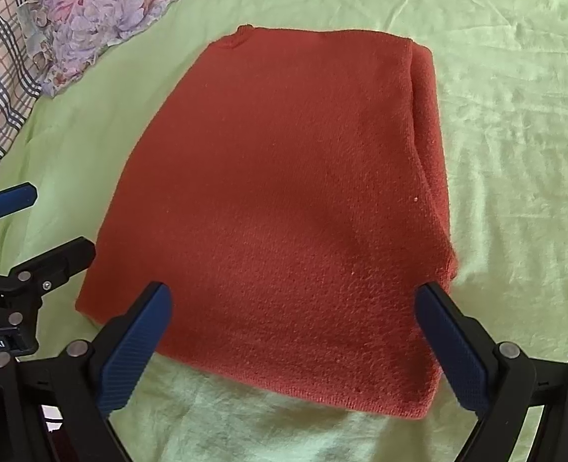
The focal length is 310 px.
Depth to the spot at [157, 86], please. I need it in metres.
0.313m

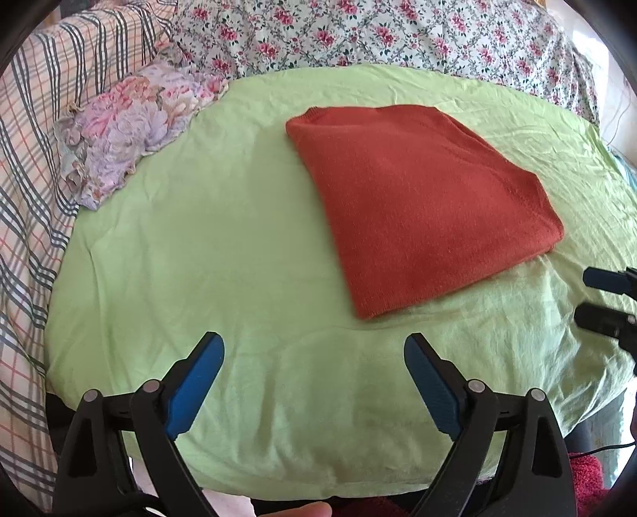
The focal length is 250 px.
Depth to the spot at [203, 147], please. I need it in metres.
0.366m

